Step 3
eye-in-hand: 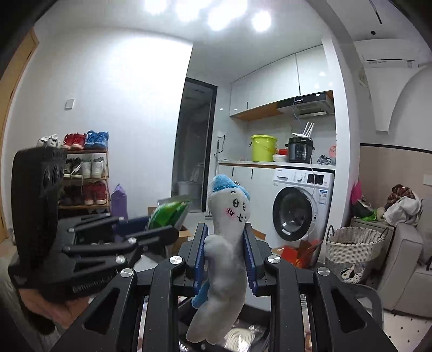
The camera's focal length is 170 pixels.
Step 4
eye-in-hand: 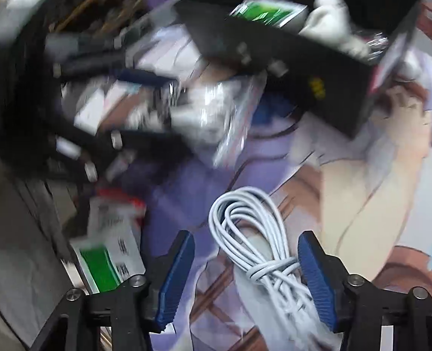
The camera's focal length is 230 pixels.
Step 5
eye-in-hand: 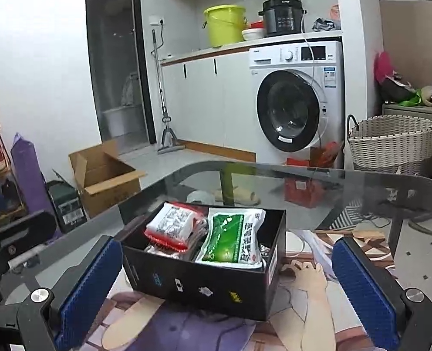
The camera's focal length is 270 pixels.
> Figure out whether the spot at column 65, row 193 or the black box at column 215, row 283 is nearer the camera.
Going with the black box at column 215, row 283.
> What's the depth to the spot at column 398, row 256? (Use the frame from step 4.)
Its depth is about 10 centimeters.
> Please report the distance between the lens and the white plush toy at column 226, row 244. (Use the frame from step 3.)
About 10 centimeters.
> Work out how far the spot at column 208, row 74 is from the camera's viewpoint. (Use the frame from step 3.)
221 centimeters or so.
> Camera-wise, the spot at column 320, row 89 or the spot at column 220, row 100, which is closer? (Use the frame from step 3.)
The spot at column 320, row 89 is in front.
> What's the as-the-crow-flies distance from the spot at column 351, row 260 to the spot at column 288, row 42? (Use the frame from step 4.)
Around 13 centimeters, point to point.
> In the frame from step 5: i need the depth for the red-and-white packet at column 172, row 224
Approximately 31 centimeters.
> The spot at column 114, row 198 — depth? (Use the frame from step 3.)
105 centimeters.
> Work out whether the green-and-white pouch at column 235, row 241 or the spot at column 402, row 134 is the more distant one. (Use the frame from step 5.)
The spot at column 402, row 134, it's more distant.
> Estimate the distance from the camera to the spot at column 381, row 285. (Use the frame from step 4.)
Somewhere near 10 centimeters.
